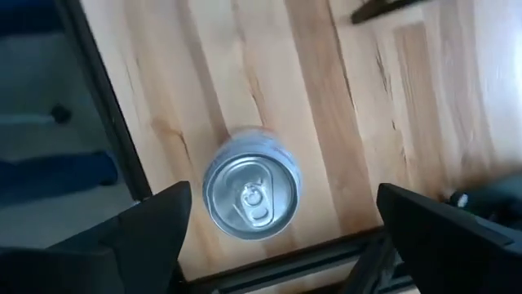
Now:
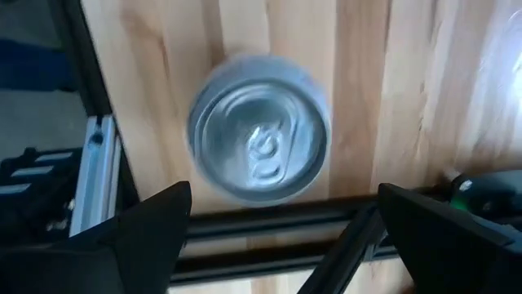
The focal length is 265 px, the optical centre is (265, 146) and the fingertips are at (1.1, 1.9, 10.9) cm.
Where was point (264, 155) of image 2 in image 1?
[255, 203]
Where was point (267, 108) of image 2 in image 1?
[250, 171]
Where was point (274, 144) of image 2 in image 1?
[260, 194]
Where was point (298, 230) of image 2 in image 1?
[321, 272]
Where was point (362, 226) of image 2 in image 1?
[374, 256]
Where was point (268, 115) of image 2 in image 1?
[251, 176]
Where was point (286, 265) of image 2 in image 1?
out of view
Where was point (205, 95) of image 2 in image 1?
[209, 171]
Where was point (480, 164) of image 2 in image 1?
[474, 177]
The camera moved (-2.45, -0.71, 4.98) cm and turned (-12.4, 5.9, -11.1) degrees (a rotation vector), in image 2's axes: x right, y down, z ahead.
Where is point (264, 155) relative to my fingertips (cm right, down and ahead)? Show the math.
Same point in image 1: (255, 203)
Lens distortion: small
Corrected for the turn = (255, 203) rotated by (12.4, -5.9, 11.1) degrees = (223, 140)
Disparity in x = 223 − 264 = -41 px
Pixels from centre = 223 − 265 = -42 px
Depth = (focal length × move right − pixels from centre × move ahead) ÷ disparity = (265 × (-2.45) − (-42) × 4.98) ÷ (-41) = (-649.25 − (-209.16)) ÷ (-41) = -440.09 ÷ (-41) = 10.7 cm
Right of the camera = (x − centre x) × depth ÷ focal length = (264 − 265) × 10.7 ÷ 265 = 0.0 cm
Down from the camera = (y − centre y) × depth ÷ focal length = (155 − 146) × 10.7 ÷ 265 = 0.4 cm
Offset = (right, down, depth) − fingertips = (0.0, 0.4, 10.7) − (1.1, 1.9, 10.9) = (-1.1, -1.5, -0.2) cm
Would the fingertips close on that exact spot? maybe
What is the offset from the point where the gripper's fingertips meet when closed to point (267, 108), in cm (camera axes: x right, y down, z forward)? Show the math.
Same point in image 1: (250, 171)
Lens distortion: small
Corrected for the turn = (250, 171) rotated by (12.4, -5.9, 11.1) degrees = (223, 108)
Disparity in x = 223 − 267 = -44 px
Pixels from centre = 223 − 265 = -42 px
Depth = (focal length × move right − pixels from centre × move ahead) ÷ disparity = (265 × (-2.45) − (-42) × 4.98) ÷ (-44) = (-649.25 − (-209.16)) ÷ (-44) = -440.09 ÷ (-44) = 10.0 cm
Right of the camera = (x − centre x) × depth ÷ focal length = (267 − 265) × 10.0 ÷ 265 = 0.1 cm
Down from the camera = (y − centre y) × depth ÷ focal length = (108 − 146) × 10.0 ÷ 265 = -1.4 cm
Offset = (right, down, depth) − fingertips = (0.1, -1.4, 10.0) − (1.1, 1.9, 10.9) = (-1.0, -3.3, -0.9) cm
Would the fingertips close on that exact spot? no
